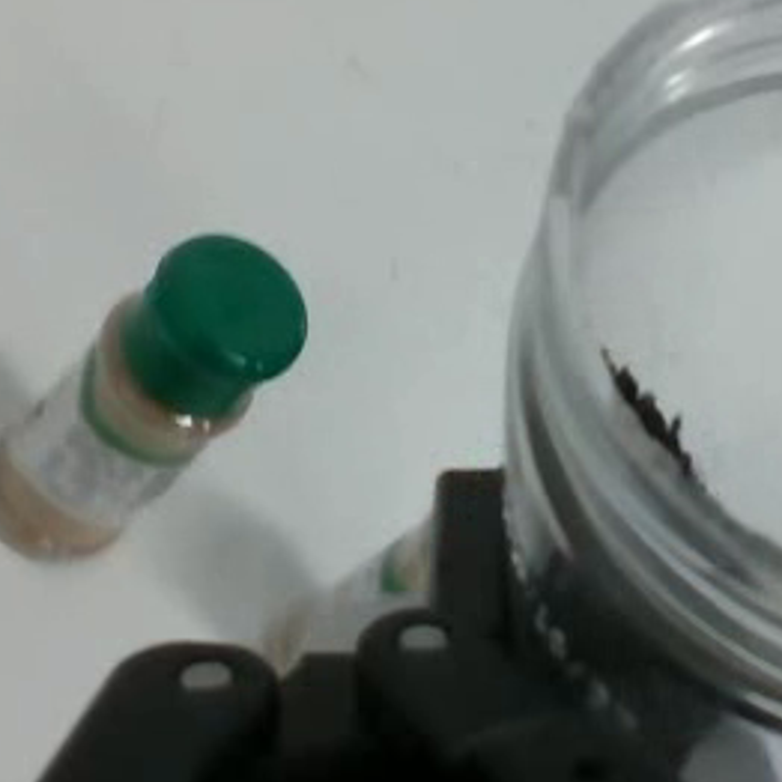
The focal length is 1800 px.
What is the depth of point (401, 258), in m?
0.583
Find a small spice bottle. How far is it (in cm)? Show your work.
Pixel: (162, 383)
Opposite edges: (87, 350), (196, 452)
Size in the image = sqrt((196 - 87)**2 + (452 - 350)**2) = 149 px
Real size ~ 3.4 cm
Depth = focal length * real size / size in the image = 1800 * 3.4 / 149 = 41.1 cm
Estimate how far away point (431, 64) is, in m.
0.641
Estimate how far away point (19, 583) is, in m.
0.446
